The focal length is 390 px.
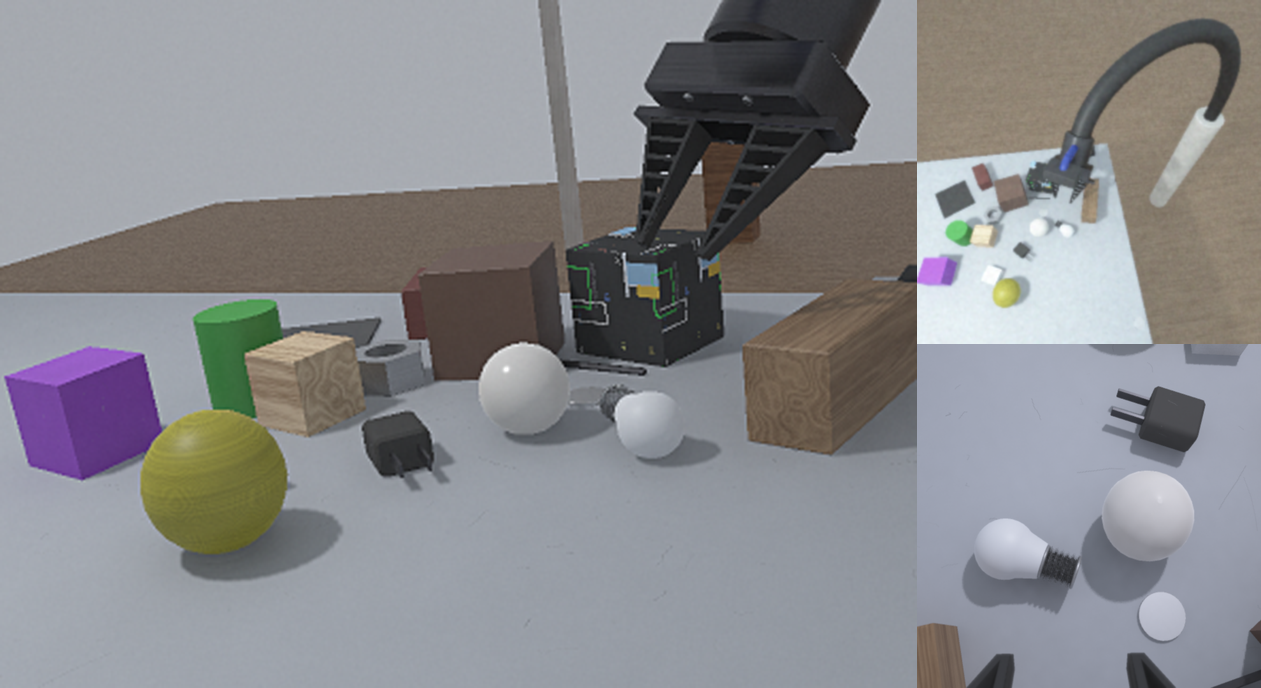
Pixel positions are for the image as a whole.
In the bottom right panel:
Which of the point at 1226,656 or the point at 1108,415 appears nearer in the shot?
the point at 1226,656

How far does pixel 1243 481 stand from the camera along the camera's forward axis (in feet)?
0.732

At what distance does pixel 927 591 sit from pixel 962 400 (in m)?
0.107

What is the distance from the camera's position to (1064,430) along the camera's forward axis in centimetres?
22.0

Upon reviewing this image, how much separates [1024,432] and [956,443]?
37mm

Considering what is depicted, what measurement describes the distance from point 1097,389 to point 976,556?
12.2 centimetres

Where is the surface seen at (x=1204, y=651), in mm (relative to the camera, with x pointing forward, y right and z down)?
(193, 56, 66)

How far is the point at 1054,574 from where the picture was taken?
0.589 ft

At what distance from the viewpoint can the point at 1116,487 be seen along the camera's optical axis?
0.591 feet

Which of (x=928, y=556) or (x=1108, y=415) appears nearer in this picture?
(x=928, y=556)

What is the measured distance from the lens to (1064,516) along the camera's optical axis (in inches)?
8.07

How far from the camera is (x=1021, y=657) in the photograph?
18.2 cm

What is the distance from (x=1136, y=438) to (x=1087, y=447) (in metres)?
0.029

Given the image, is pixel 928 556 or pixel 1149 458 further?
pixel 1149 458

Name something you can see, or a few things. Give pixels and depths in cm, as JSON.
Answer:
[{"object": "ball", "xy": [1147, 516], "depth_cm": 16.6}, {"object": "charger", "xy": [1165, 417], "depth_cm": 20.8}, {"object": "bulb", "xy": [1021, 554], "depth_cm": 17.1}, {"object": "coin", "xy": [1161, 616], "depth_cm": 19.3}]

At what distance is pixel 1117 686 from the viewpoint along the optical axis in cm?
18.3

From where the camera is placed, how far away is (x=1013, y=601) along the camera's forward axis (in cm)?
18.9

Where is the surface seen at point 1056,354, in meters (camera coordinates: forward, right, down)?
(0.235, -0.019, -0.097)
